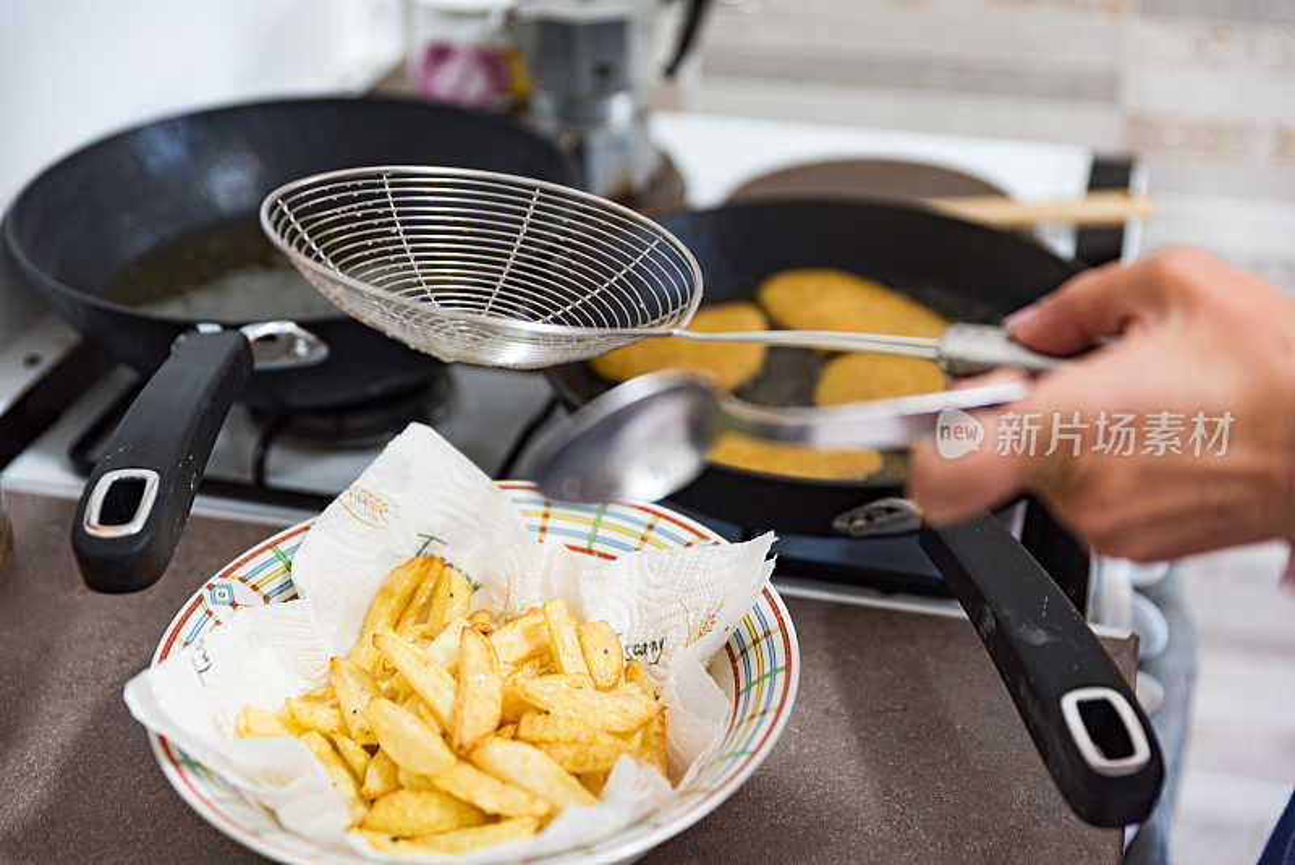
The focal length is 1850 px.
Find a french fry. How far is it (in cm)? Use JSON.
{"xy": [479, 791], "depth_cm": 69.0}
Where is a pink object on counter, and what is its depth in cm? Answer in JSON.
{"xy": [463, 75], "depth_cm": 134.9}
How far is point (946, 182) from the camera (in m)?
1.292
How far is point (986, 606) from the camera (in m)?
0.756
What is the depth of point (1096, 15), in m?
1.865
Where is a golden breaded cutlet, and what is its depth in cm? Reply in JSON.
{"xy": [844, 305], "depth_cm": 108.8}
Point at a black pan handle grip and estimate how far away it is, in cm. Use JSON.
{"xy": [1054, 673], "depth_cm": 71.5}
